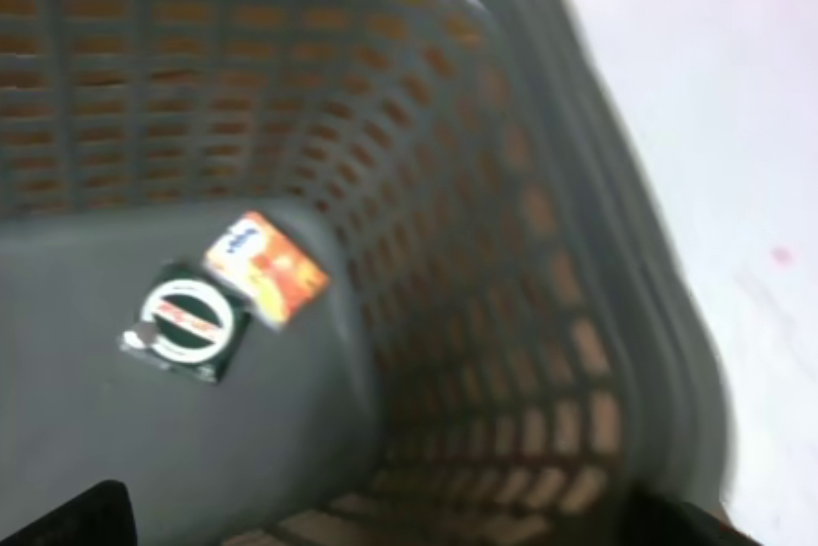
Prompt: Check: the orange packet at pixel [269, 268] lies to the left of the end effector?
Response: Yes.

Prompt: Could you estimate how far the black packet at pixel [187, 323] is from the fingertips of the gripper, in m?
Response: 0.33 meters away.

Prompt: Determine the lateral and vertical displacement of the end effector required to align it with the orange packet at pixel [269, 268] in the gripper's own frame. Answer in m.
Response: It's 0.07 meters left and 0.09 meters down.

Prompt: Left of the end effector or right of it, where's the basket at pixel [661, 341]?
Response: Easy: right.

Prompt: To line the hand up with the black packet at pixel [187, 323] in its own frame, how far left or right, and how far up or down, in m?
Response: It's 0.13 meters left and 0.11 meters down.

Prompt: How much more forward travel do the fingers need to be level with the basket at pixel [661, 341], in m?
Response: 0.14 meters from the fingertips.

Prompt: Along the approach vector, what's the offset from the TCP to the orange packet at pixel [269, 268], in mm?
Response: Approx. 326 millimeters.

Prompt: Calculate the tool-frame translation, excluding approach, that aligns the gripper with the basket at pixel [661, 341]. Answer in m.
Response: Move 0.12 meters right and 0.05 meters down.

